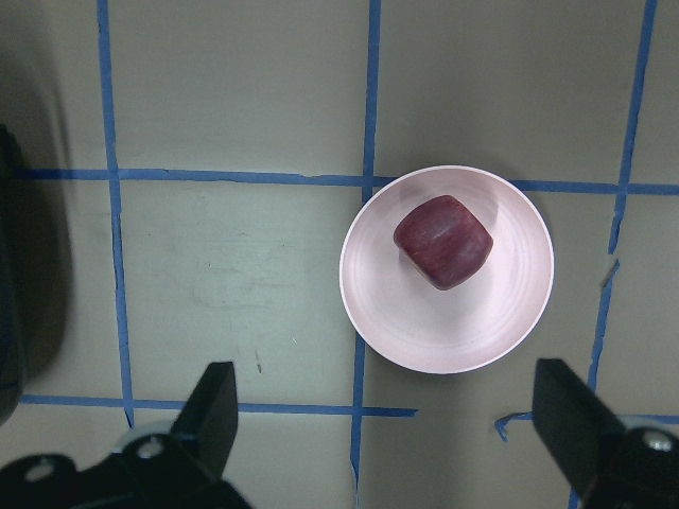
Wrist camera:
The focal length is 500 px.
Prompt: In the image, should the plate @ (446, 328) move up or down to reach the apple?
Response: up

Prompt: Horizontally speaking, would a leftward step take the gripper toward the apple? Yes or no?
Response: no

Prompt: Which direction should the gripper move sideways to line up with the plate @ (446, 328)?
Response: right

